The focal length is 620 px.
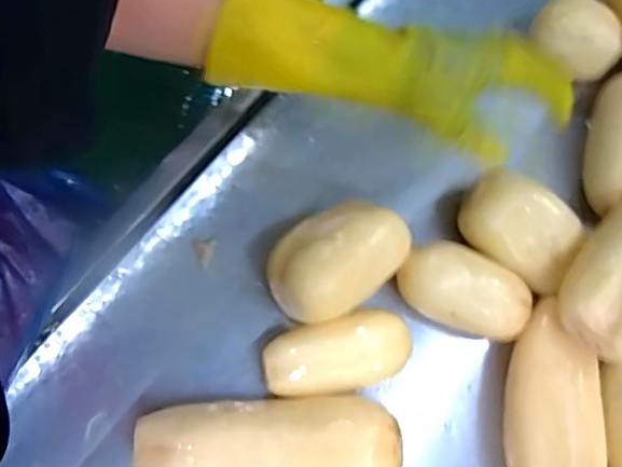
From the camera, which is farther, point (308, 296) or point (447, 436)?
point (447, 436)

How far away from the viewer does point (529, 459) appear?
0.496m

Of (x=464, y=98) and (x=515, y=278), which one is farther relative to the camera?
(x=515, y=278)

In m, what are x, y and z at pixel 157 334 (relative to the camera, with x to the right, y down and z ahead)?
(-0.128, 0.084, 0.507)

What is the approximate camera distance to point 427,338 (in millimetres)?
531

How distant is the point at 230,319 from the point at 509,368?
0.240 m

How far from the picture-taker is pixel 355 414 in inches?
18.22

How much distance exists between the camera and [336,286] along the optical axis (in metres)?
0.464

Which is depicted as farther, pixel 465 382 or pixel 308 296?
pixel 465 382

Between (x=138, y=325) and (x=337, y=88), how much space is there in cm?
25.1

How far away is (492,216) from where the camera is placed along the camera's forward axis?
20.20 inches

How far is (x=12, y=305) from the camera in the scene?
435 millimetres

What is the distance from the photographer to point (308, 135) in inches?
22.14

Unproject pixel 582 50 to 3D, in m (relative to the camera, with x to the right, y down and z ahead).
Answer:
(0.247, -0.167, 0.569)

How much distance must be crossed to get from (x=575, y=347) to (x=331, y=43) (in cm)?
31.0

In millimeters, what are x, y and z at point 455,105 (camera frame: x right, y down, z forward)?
(104, -93, 450)

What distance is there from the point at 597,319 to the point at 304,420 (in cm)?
23.2

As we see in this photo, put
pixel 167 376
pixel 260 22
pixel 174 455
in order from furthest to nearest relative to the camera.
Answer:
pixel 167 376 → pixel 174 455 → pixel 260 22

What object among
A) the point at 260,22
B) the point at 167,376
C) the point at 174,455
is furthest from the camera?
the point at 167,376

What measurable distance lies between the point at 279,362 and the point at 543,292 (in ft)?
0.760

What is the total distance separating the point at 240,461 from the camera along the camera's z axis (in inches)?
17.49

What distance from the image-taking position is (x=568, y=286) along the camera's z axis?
489mm

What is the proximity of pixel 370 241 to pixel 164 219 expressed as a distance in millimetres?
176
